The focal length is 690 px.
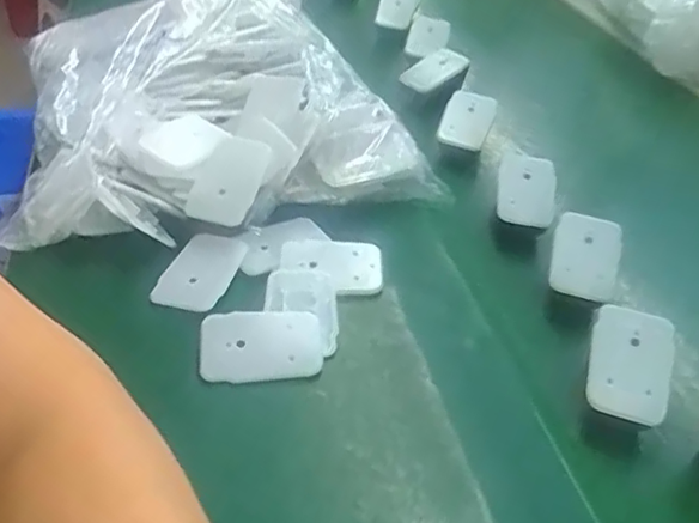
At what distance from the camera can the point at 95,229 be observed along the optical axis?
0.455 m

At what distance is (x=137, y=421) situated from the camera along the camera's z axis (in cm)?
27.9

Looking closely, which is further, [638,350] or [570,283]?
[570,283]

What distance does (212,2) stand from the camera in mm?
598

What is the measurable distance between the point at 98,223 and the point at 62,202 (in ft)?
0.091

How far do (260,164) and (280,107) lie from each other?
6.6 cm

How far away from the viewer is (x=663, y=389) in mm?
365

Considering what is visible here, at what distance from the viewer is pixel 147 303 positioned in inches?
16.98

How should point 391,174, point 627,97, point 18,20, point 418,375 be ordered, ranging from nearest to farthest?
point 418,375
point 391,174
point 627,97
point 18,20

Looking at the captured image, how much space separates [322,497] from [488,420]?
0.167 metres

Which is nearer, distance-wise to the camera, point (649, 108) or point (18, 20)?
point (649, 108)

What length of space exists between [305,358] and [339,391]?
0.027 metres

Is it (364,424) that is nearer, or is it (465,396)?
(364,424)

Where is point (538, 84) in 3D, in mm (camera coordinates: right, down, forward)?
(208, -196, 762)

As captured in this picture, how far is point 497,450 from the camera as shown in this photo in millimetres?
457

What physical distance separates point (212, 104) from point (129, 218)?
0.124 metres

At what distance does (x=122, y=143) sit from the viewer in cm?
47.9

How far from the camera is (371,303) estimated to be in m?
0.443

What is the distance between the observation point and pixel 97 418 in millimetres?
262

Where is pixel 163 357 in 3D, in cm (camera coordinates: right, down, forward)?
(-10.8, 5.6, 40.1)

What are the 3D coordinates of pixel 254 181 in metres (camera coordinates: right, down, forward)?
(-0.064, -0.054, 0.467)

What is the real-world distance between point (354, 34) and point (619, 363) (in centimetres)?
62.3

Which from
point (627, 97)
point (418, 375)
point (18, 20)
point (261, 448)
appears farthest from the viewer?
point (18, 20)
